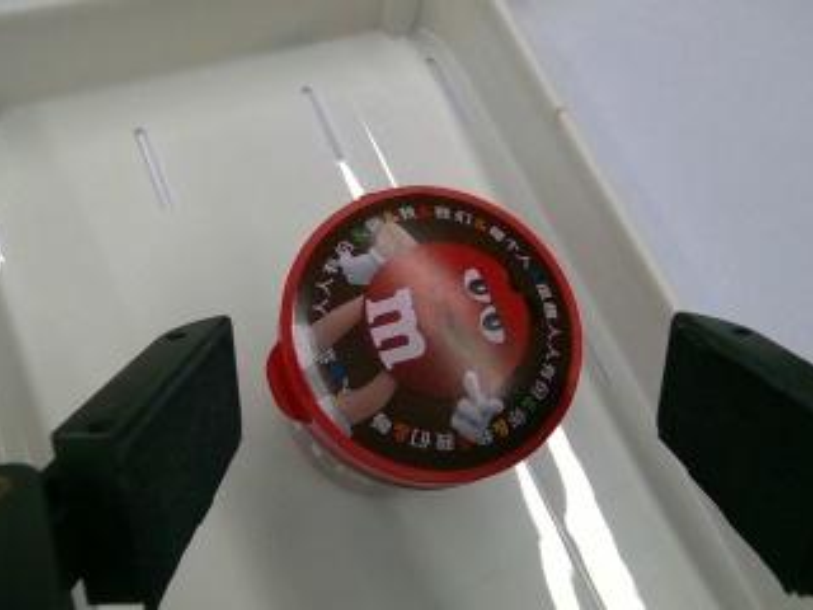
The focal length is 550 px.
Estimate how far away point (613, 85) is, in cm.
25.3
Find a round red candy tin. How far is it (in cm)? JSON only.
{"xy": [428, 354], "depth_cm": 11.0}
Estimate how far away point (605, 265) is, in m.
0.194
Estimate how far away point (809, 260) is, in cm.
24.3
